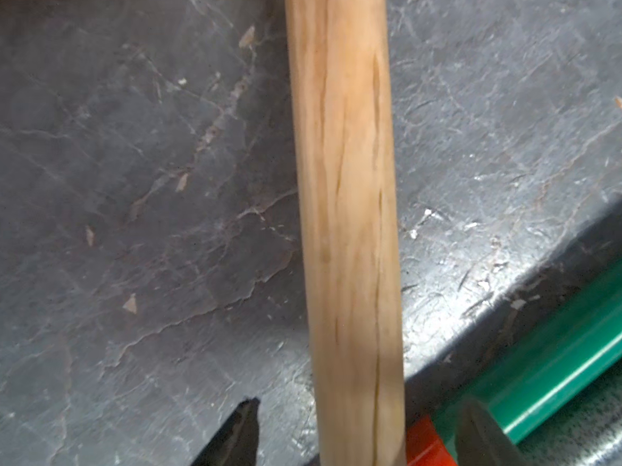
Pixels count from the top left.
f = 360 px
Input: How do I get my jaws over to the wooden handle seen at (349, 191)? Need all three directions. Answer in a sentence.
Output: Getting the fingertips onto the wooden handle seen at (349, 191) requires moving 0.00 m to the left, 0.06 m up and 0.02 m forward.
